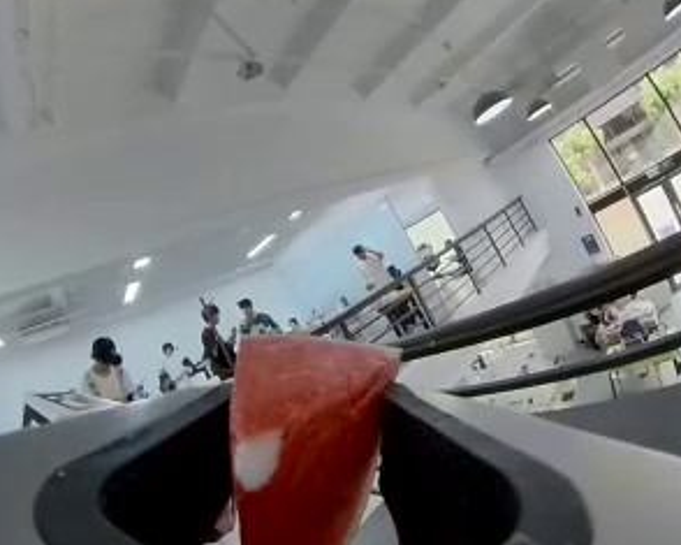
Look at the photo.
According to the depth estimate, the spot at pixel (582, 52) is 5.07 metres from the camera.
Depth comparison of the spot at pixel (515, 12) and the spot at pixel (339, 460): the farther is the spot at pixel (515, 12).
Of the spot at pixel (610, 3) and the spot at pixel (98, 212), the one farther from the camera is the spot at pixel (610, 3).
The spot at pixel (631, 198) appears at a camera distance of 6.09 metres.
